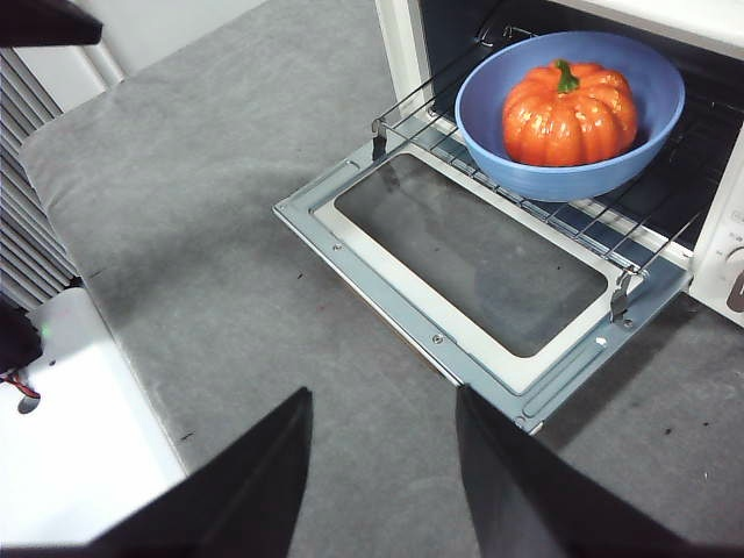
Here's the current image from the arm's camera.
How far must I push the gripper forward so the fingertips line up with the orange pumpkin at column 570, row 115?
~22.2 centimetres
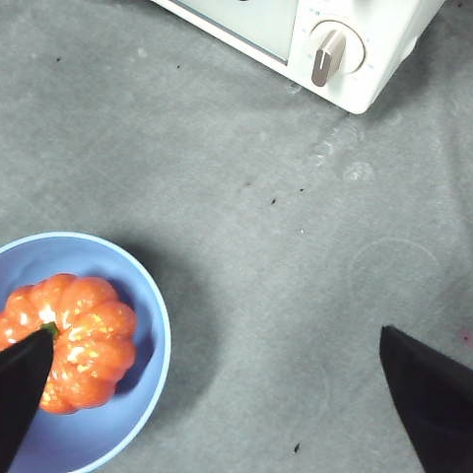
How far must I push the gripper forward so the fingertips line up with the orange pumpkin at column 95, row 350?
~10.0 centimetres
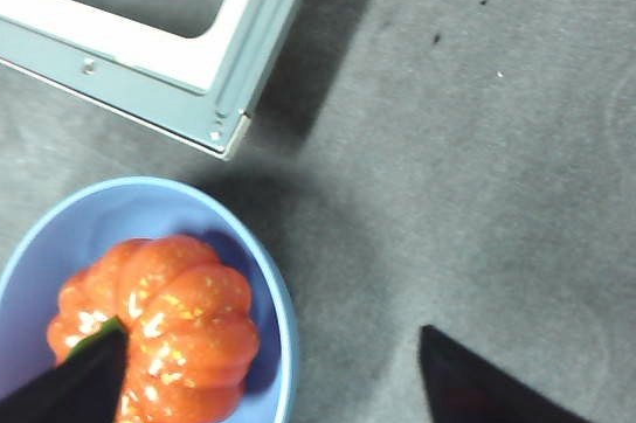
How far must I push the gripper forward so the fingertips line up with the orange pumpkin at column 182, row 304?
~6.1 centimetres
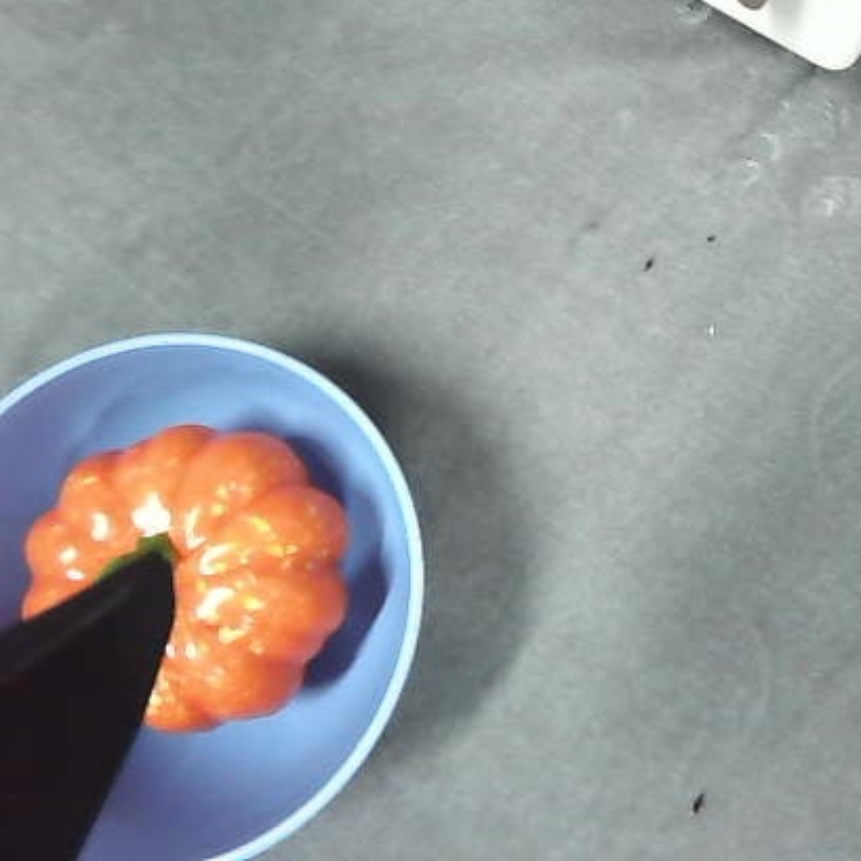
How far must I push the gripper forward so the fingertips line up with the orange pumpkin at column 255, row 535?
~10.3 centimetres
